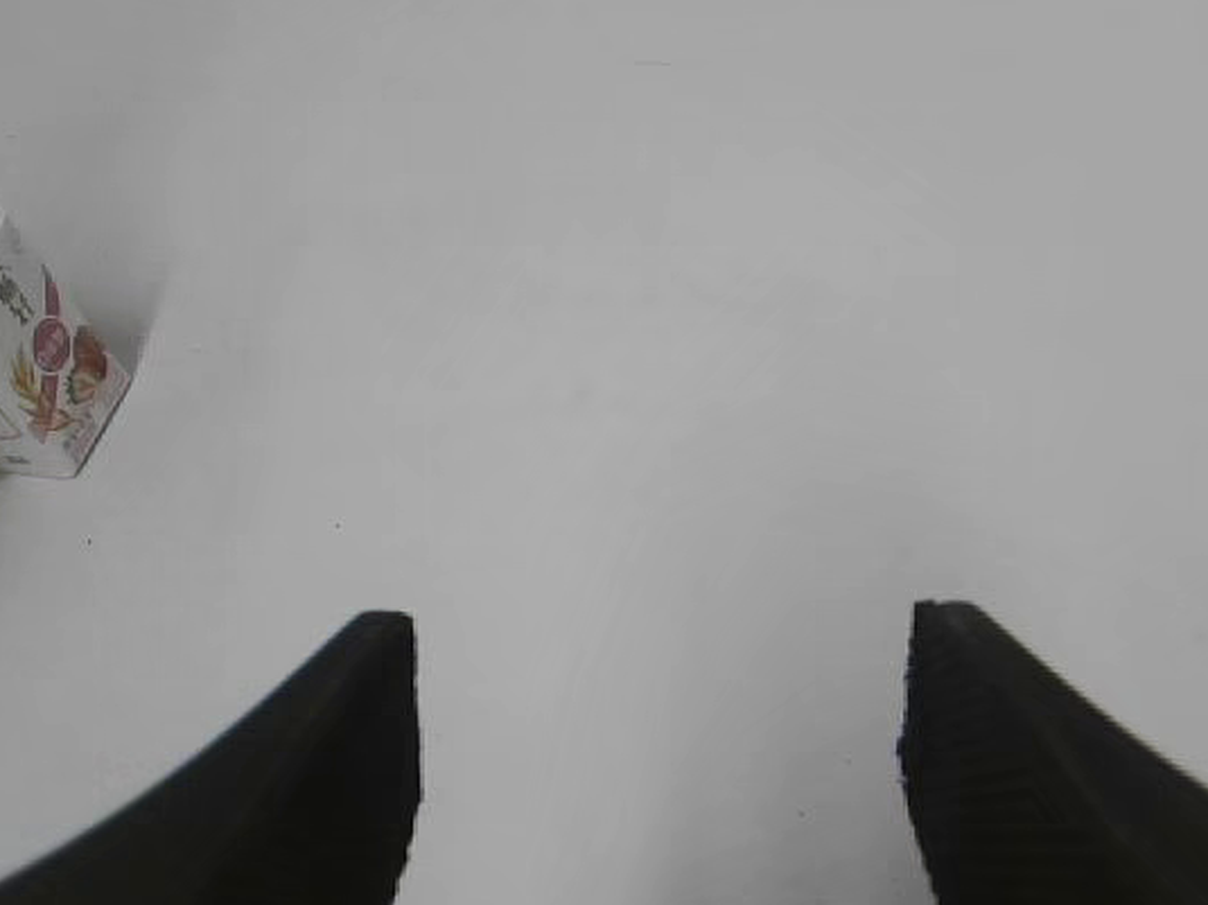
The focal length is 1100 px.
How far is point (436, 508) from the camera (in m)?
0.40
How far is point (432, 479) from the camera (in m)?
0.41
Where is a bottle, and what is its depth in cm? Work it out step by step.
Location: (28, 373)
Endpoints: (40, 258), (40, 477)
Apparent size = 477 - 258 = 219 px
Actual size ≈ 8.1 cm
Distance = focal length × actual size / apparent size = 1100 × 8.1 / 219 = 40.7 cm
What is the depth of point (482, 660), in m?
0.36
